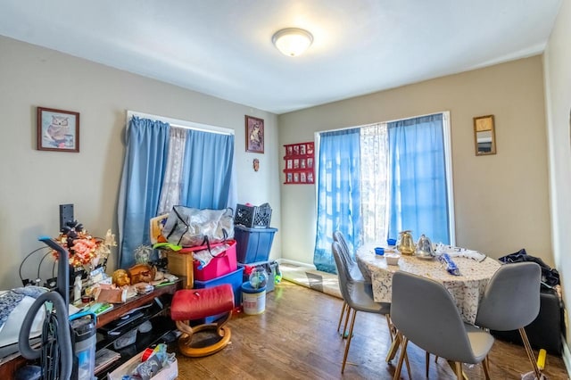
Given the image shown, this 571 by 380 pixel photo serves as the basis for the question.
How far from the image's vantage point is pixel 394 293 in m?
1.47

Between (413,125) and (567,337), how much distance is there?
2182mm

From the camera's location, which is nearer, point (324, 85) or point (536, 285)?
point (536, 285)

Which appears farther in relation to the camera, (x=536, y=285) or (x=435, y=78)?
(x=435, y=78)

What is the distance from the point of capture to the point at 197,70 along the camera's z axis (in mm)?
2623

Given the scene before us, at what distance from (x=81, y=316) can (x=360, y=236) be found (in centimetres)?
289

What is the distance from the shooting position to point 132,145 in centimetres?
253

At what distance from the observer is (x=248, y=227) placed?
3189mm

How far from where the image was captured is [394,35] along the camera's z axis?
204 centimetres

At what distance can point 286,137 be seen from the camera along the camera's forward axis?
4258 mm

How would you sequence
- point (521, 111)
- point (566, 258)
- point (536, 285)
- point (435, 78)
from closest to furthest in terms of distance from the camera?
point (536, 285)
point (566, 258)
point (521, 111)
point (435, 78)

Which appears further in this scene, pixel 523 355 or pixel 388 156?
pixel 388 156

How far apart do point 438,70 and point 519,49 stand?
2.04ft

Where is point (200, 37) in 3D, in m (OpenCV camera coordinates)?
(-0.65, -1.16, 2.03)

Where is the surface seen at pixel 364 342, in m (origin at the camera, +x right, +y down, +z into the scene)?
(0.66, 1.27, 2.22)

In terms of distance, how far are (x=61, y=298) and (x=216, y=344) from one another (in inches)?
54.0

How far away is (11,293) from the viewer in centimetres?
154

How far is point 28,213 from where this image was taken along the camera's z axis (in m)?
2.04

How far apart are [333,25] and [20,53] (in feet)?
7.71

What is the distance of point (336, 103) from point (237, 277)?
2.61m

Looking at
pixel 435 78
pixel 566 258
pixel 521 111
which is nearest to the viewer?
pixel 566 258

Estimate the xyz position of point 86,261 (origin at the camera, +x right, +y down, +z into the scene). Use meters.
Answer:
(-1.44, 0.52, 1.94)

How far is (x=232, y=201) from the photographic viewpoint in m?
3.37
